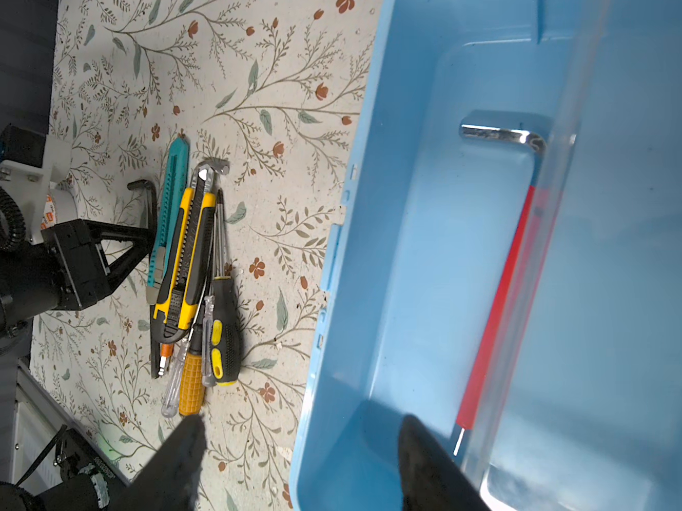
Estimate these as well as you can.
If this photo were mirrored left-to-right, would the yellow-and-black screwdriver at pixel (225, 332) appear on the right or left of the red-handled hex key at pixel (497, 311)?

Right

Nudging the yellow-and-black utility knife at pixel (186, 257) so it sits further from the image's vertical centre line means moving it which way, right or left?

Left

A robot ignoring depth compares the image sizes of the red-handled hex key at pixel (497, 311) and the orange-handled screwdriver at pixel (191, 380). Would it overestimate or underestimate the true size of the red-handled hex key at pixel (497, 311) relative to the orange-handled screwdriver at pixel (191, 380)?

Overestimate

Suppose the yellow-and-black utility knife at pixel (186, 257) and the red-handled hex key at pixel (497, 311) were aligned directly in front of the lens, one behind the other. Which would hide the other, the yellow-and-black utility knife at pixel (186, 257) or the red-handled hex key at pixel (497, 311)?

The red-handled hex key

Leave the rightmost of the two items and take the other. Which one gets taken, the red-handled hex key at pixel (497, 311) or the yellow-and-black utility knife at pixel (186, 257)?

The yellow-and-black utility knife

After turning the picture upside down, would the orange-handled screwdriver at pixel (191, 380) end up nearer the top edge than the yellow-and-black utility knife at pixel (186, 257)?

Yes

